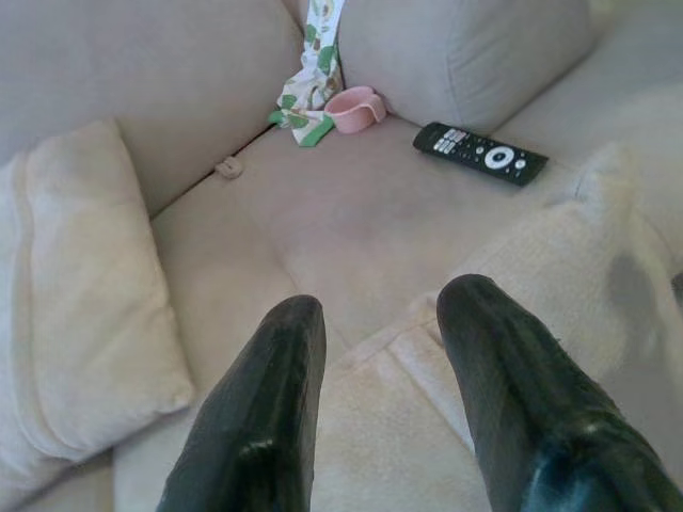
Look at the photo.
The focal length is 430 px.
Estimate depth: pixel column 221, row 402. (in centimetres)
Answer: 6 centimetres.
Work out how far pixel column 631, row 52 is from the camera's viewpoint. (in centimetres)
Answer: 48 centimetres.
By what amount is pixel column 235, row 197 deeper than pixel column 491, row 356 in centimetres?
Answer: 62 centimetres.
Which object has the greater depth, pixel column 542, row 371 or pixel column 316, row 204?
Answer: Pixel column 316, row 204.
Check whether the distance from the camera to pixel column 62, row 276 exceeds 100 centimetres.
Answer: No.
